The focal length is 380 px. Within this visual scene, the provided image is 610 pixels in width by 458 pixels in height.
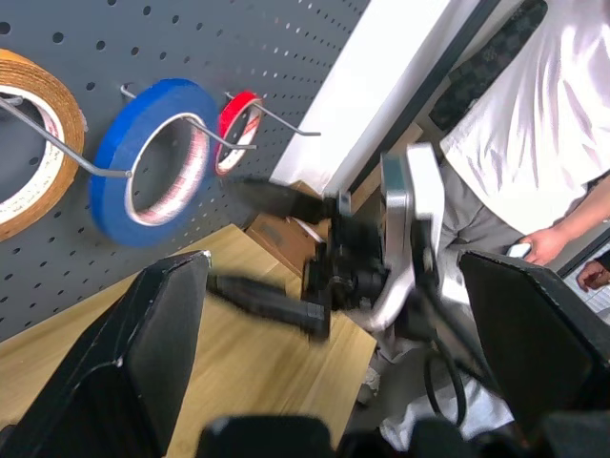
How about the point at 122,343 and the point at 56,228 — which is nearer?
the point at 122,343

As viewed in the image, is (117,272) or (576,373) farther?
(117,272)

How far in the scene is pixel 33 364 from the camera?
29.2 centimetres

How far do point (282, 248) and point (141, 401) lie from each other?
21.76 inches

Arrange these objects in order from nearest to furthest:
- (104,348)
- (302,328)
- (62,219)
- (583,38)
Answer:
(104,348), (302,328), (62,219), (583,38)

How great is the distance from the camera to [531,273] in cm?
8.0

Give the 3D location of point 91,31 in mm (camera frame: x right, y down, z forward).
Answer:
(-113, -105, 194)

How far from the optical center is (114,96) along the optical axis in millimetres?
228

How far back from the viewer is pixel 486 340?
0.094m

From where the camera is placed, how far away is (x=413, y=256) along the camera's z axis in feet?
0.631

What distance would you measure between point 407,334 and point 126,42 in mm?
235

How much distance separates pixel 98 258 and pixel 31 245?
8.3 centimetres

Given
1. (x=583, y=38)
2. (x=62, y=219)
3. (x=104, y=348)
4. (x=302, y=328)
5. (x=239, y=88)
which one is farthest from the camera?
(x=583, y=38)

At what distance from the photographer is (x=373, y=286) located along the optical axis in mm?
209

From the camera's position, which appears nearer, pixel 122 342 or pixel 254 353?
pixel 122 342

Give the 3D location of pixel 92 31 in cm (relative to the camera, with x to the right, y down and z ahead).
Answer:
(-11.2, -10.5, 19.5)

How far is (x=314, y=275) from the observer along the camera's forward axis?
0.732ft

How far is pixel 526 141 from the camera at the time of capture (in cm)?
93.0

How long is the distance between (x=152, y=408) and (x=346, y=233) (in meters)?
0.165

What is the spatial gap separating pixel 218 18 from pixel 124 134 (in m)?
0.114

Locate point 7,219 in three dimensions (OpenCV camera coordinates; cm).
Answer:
(-16.4, -0.6, 20.2)

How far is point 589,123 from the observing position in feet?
2.914

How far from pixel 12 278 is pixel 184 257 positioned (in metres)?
0.238
